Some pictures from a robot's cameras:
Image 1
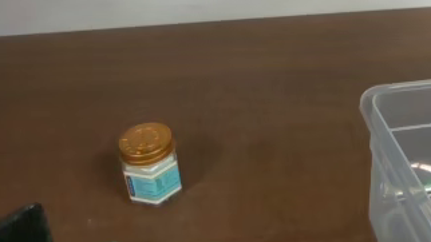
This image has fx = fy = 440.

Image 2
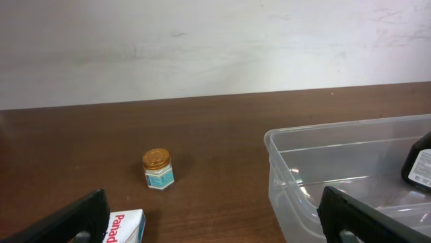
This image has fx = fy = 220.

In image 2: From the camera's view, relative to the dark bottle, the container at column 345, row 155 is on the left.
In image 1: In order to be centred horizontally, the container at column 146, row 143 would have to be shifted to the right.
